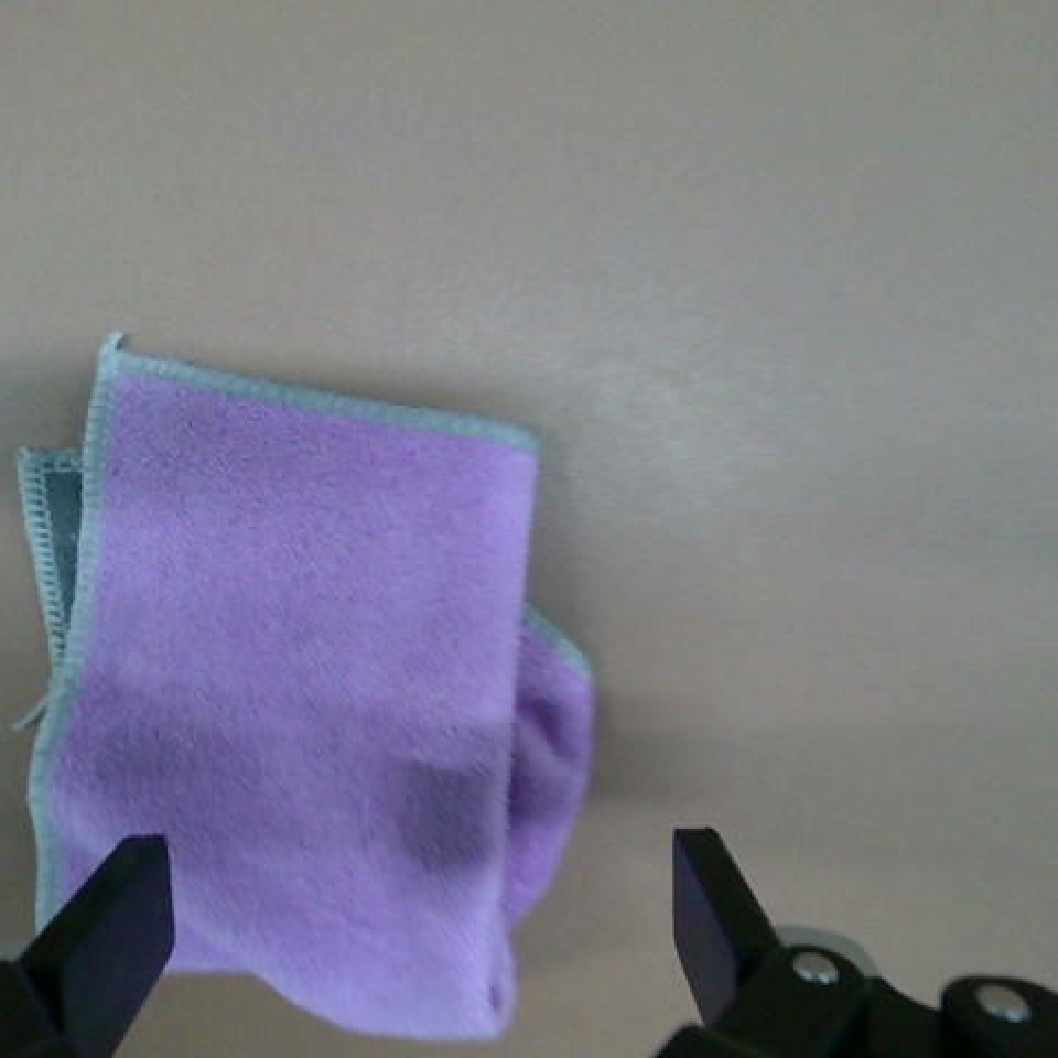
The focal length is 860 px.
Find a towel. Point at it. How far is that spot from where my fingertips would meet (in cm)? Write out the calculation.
Where the fingertips would meet: at (425, 843), depth ≈ 16.4 cm
Towel: at (300, 675), depth ≈ 19.9 cm
Ahead = object depth - fingertip depth = 19.9 - 16.4 = 3.5 cm
Right of the fingertips ≈ -3.1 cm
Down from the fingertips ≈ -2.6 cm
Straight-line distance = sqrt(ahead^2 + right^2 + down^2) = sqrt(3.5^2 + (-3.1)^2 + (-2.6)^2) = 5.3 cm
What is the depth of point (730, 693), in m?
0.22
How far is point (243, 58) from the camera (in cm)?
19.2
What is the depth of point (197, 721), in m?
0.20
